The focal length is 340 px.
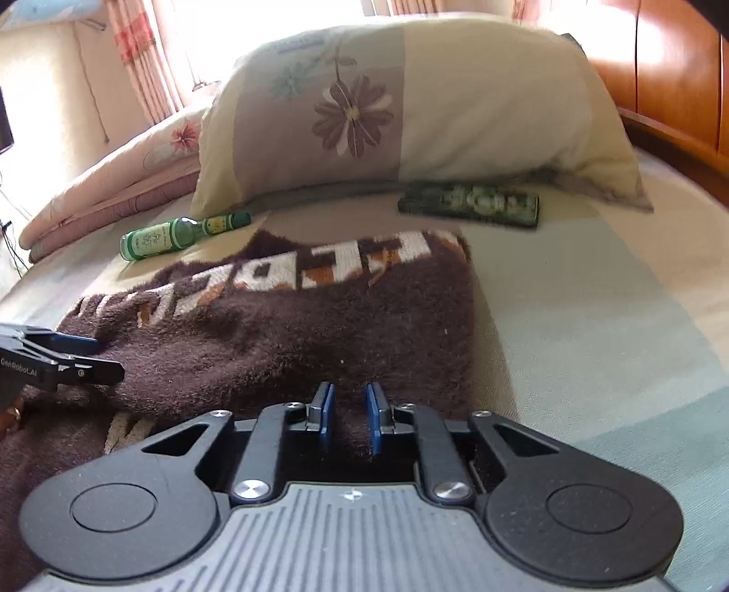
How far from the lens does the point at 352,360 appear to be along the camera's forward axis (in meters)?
0.167

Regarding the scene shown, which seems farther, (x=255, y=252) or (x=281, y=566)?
(x=255, y=252)

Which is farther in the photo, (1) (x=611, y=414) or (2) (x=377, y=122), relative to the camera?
(2) (x=377, y=122)

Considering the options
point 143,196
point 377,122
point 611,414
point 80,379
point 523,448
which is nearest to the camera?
point 523,448

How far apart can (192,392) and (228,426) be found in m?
0.101

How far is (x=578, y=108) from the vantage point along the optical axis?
11.23 inches

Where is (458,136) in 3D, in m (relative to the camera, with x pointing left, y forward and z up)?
(-0.124, 0.347, 0.206)

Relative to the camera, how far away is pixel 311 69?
1.211 ft

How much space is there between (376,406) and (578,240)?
0.284 meters

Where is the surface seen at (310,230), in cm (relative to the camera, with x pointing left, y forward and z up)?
(4.9, 38.7, 9.5)

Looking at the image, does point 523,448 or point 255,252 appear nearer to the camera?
point 523,448

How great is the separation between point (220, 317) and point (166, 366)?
0.177 feet

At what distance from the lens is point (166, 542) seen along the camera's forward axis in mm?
41

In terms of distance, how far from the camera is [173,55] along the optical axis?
1.670 metres

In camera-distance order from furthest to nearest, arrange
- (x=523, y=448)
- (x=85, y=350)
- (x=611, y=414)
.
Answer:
(x=85, y=350), (x=611, y=414), (x=523, y=448)

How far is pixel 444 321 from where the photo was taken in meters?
0.186

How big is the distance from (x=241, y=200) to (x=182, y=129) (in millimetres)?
330

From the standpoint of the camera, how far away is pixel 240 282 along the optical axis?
25.3 centimetres

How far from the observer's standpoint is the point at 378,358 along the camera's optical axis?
167 mm

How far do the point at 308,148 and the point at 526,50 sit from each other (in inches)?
12.84

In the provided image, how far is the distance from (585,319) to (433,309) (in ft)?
0.386

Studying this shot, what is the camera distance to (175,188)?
713 mm

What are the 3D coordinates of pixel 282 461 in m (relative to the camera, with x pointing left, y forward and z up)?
(0.016, 0.069, -0.033)
